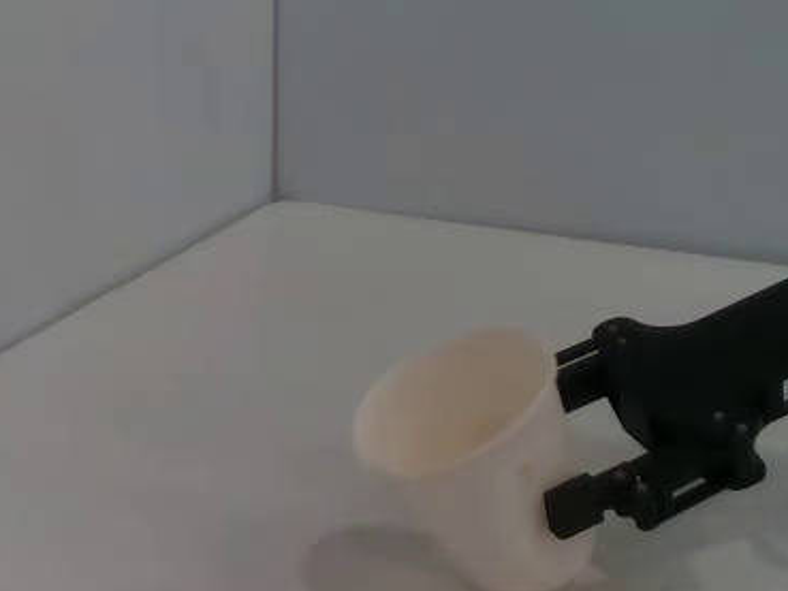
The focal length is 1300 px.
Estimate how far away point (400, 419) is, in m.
0.473
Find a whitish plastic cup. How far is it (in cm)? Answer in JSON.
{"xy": [462, 425], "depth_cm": 47.5}
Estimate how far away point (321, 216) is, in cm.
91.4
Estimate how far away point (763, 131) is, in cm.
79.9
